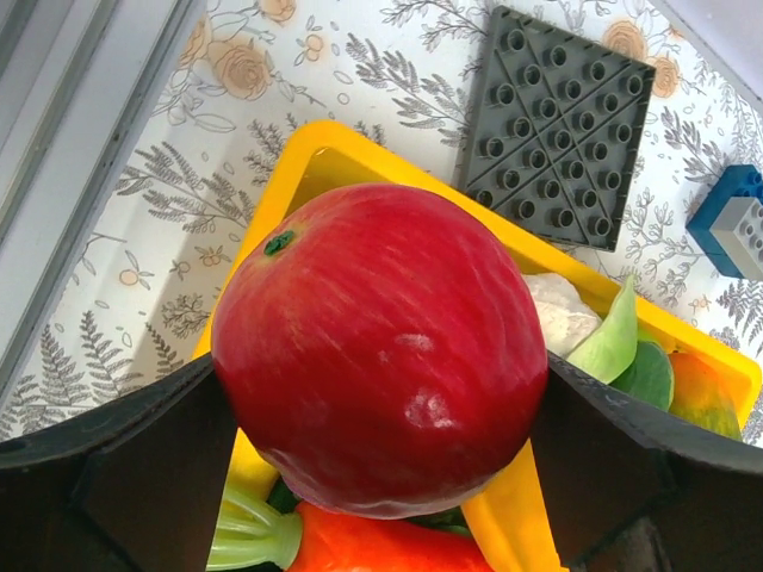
Rotate the picture so its right edge becomes the top. Is the glossy red apple now below or above the yellow pepper at x=504, y=511?
=> Below
A robot reported the glossy red apple as the more distant object compared with the yellow pepper at x=504, y=511. Was that report accurate?
=> No
Would the glossy red apple need a longer hook than the yellow pepper at x=504, y=511 to pull it in to the camera?
=> No
If the camera photo were rotated 360 degrees, which side of the yellow pepper at x=504, y=511 would the glossy red apple appear on: right or left?
=> Left
